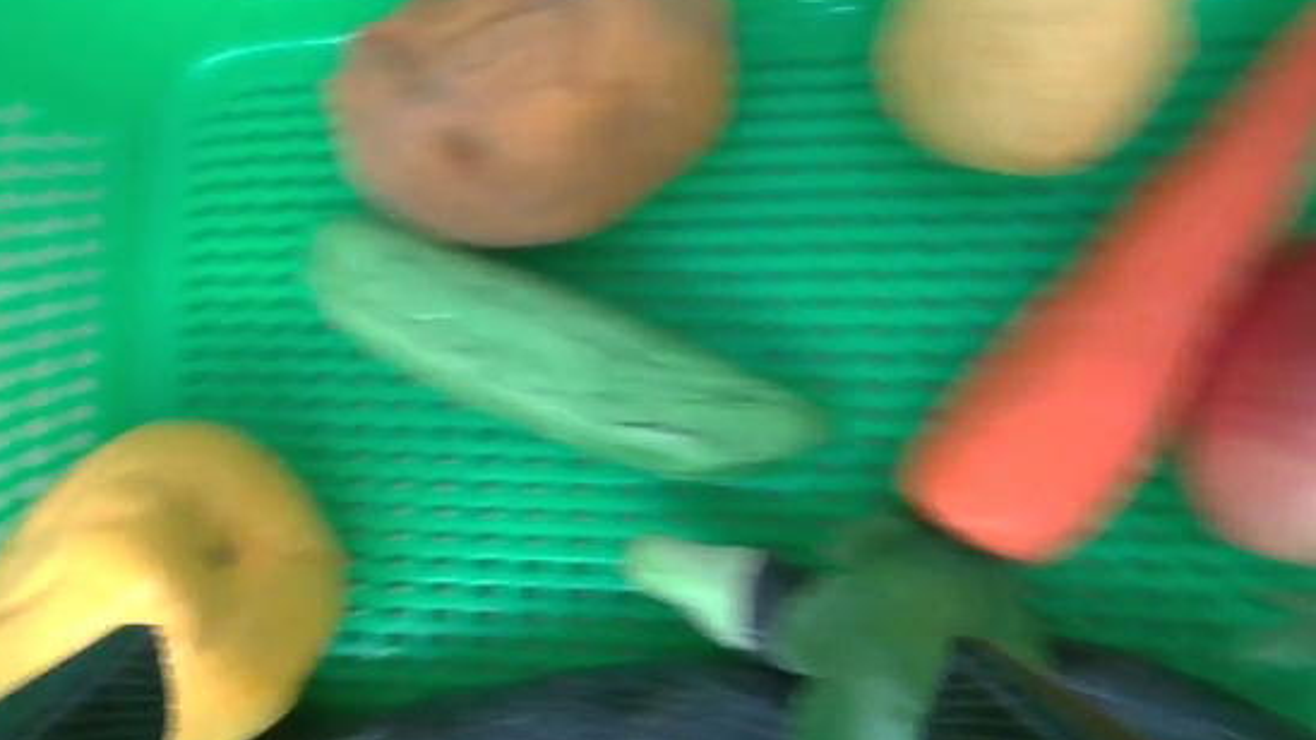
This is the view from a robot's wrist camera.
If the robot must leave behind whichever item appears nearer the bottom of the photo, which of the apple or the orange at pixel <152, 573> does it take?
The apple.
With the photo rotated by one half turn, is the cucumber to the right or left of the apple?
Right.
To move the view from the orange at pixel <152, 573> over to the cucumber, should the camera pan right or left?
Right.
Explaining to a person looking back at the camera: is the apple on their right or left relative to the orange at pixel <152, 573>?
Left.
